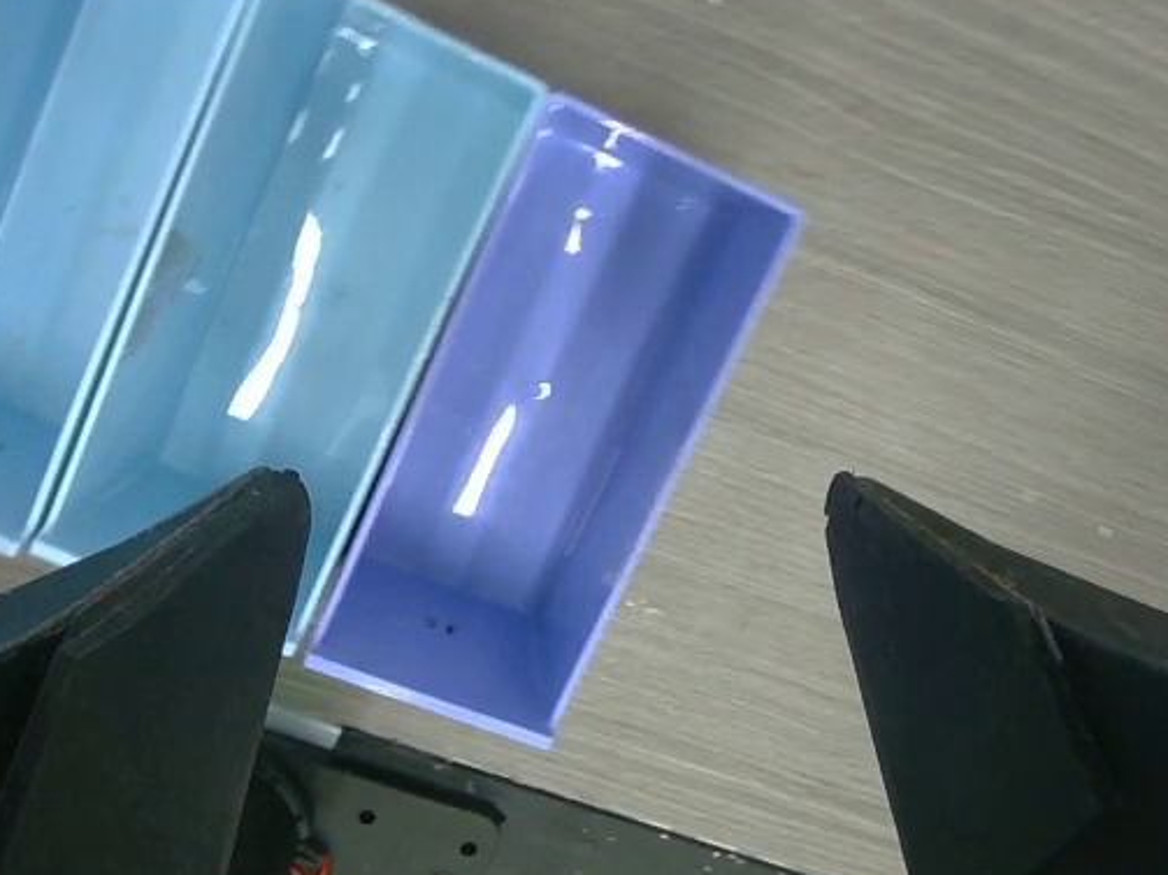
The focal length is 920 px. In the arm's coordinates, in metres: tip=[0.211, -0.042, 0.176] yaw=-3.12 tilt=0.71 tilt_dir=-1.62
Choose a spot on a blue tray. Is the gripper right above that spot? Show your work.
Blue tray: at (68, 8)
Where the gripper would land: (537, 357)
Gap right in the picture ≈ -0.142 m
Gap up in the picture ≈ 0.110 m
Picture right, in the arm's axes = (cos(yaw), sin(yaw)) = (cos(-3.12), sin(-3.12)) = (-1.000, -0.022)
Picture up, in the arm's axes = (-sin(yaw), cos(yaw)) = (0.022, -1.000)
Move = gap right × picture right + gap up × picture up = -0.142 × (-1.000, -0.022) + 0.110 × (0.022, -1.000) = (0.144, -0.107) m
Target = tip + move = (0.211, -0.042) + (0.144, -0.107) = (0.355, -0.149) m
Distance to move = √(0.144² + (-0.107)²) = 0.179 m
Lined up (within 0.02 m)? 0.179 ≥ 0.02, so no
